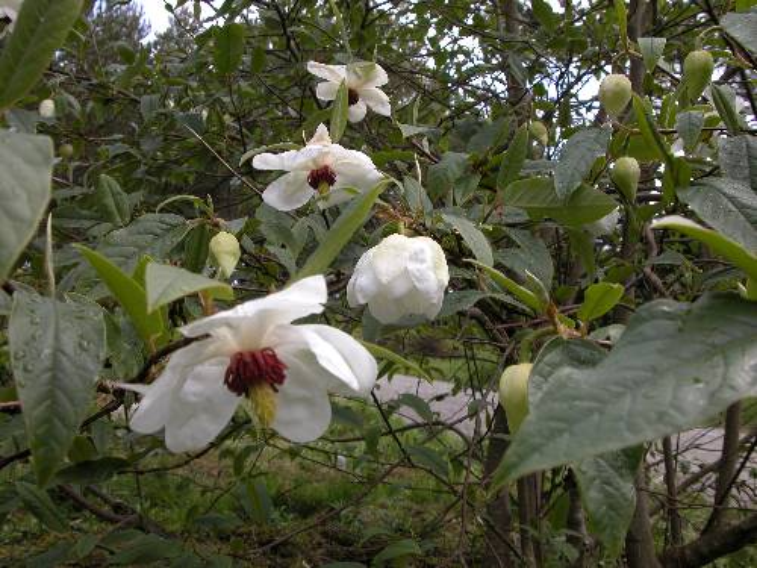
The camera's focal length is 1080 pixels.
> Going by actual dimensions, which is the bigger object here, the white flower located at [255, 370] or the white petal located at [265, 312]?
the white flower
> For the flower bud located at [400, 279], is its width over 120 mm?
no
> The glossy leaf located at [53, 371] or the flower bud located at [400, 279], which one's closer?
the glossy leaf
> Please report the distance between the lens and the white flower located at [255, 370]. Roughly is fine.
around 468 mm
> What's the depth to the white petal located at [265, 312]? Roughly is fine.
around 449 mm
